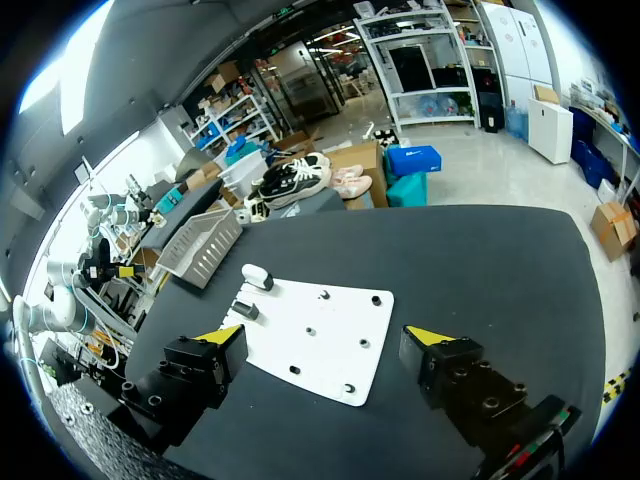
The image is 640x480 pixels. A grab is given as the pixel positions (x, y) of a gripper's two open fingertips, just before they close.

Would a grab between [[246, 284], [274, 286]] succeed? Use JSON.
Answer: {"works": true}

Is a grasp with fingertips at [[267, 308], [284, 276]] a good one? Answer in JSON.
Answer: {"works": false, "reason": "misses"}

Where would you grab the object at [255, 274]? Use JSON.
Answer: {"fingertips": [[253, 297], [271, 265]]}

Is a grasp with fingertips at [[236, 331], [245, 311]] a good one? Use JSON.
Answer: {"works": false, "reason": "finger_hits_object"}

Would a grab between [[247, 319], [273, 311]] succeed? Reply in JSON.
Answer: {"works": false, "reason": "slips"}

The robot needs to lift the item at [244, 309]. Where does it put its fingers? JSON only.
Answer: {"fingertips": [[236, 325], [249, 296]]}

